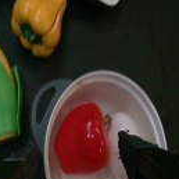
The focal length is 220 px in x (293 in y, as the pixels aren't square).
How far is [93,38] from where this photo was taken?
23.1cm

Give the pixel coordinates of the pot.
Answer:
(106,156)

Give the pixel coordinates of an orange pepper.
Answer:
(41, 17)

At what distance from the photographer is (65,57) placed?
0.720 ft

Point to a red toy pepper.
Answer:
[81, 139]

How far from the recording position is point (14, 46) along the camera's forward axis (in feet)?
0.680

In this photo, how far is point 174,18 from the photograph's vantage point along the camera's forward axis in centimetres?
26.5

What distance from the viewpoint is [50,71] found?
0.697ft
